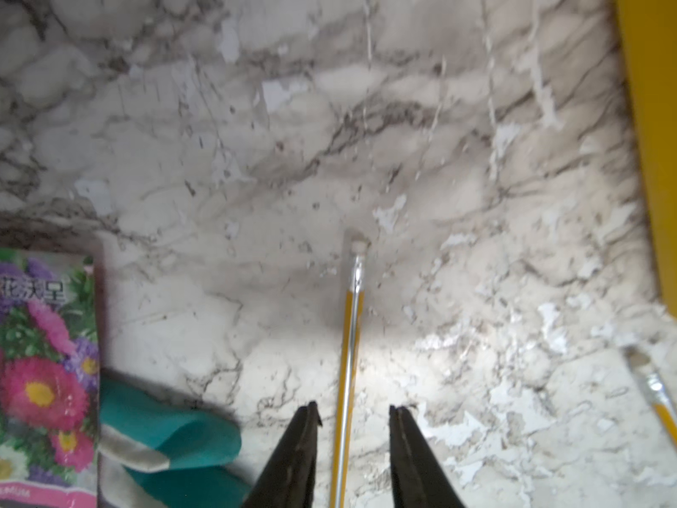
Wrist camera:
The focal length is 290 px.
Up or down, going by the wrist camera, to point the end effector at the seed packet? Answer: up
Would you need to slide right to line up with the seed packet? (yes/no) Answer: no
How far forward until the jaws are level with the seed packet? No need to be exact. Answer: 34 millimeters
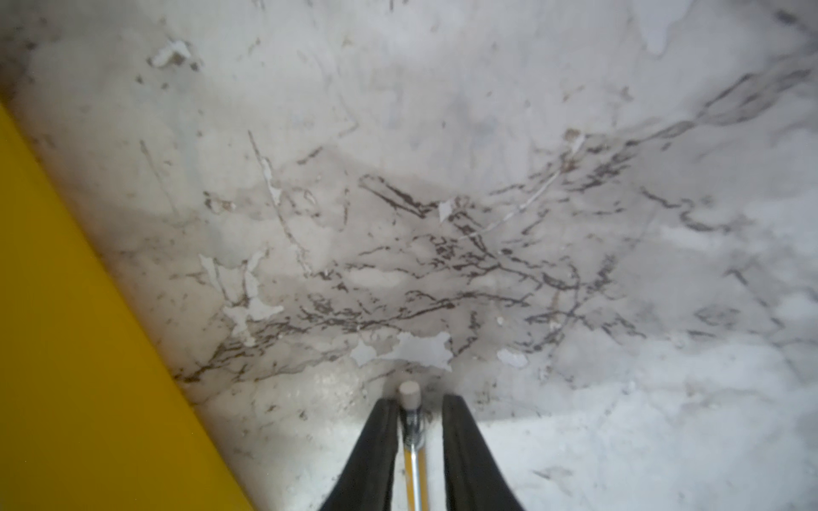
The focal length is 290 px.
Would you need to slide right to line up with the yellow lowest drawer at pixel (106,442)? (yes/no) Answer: no
